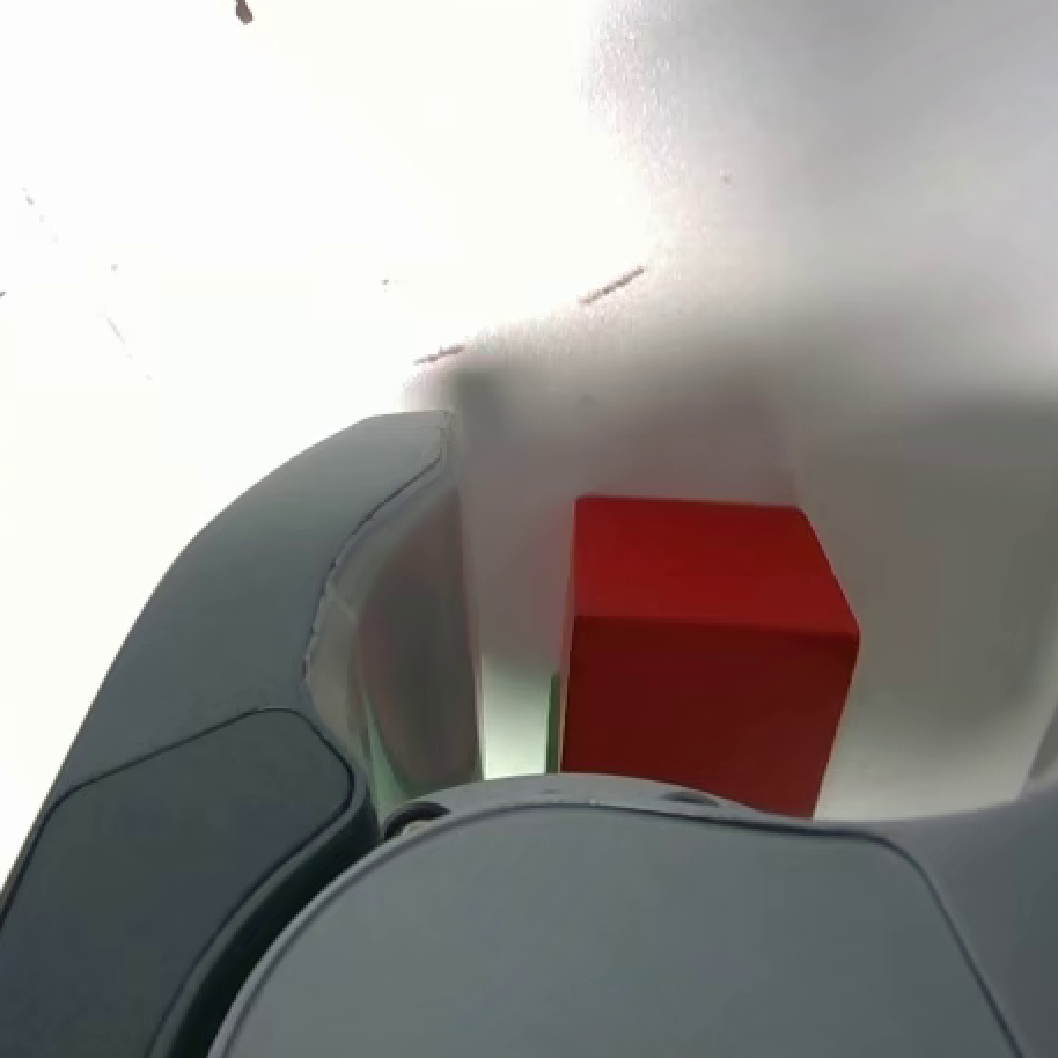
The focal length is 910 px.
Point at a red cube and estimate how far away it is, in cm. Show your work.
Pixel: (714, 635)
Endpoints: (567, 645), (853, 665)
Size in the image = sqrt((853 - 567)**2 + (665 - 645)**2) = 287 px
Physical size ~ 4.0 cm
Distance from the camera = focal length * physical size / size in the image = 910 * 4.0 / 287 = 12.7 cm
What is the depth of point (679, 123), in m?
0.134
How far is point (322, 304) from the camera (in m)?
0.154
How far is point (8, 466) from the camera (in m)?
0.176
